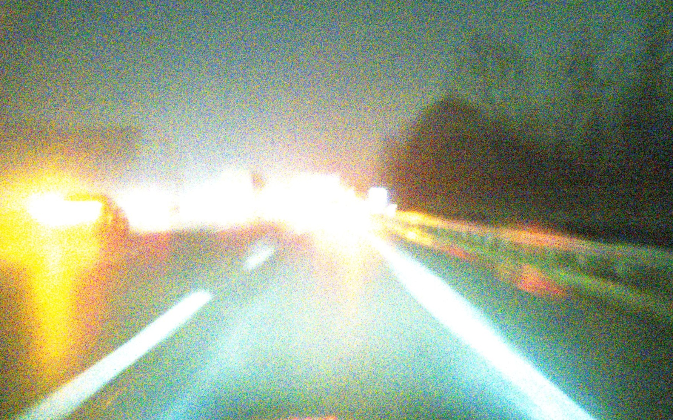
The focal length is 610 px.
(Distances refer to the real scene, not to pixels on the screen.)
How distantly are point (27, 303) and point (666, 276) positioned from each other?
1082 centimetres

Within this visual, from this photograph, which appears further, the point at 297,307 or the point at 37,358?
the point at 297,307

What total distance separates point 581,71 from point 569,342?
55.1 feet

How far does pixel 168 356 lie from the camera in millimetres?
6062

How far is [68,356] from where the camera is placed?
19.9 ft

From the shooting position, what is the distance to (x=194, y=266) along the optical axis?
1409 centimetres

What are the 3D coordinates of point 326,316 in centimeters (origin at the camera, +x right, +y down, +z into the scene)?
(-13, 137, 830)

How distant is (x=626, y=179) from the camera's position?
1619 cm

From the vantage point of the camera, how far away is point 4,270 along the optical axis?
13.1m

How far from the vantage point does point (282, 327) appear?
7446mm

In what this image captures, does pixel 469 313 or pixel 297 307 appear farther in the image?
pixel 297 307

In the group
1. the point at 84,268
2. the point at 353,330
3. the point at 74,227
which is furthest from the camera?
the point at 74,227

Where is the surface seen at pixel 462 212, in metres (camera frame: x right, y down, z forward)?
(8.60, 0.18, 41.32)

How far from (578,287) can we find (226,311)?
23.1ft

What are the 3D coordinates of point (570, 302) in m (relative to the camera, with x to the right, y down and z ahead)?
(3.68, 1.38, 9.55)

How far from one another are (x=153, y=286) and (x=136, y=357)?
199 inches

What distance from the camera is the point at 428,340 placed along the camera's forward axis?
680cm

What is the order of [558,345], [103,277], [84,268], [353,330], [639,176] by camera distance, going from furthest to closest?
[639,176] → [84,268] → [103,277] → [353,330] → [558,345]

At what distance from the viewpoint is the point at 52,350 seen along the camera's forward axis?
619 cm

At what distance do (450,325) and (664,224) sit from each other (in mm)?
11466

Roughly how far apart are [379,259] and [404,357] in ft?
33.4

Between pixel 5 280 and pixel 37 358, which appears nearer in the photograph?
pixel 37 358

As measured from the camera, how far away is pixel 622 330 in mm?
7387
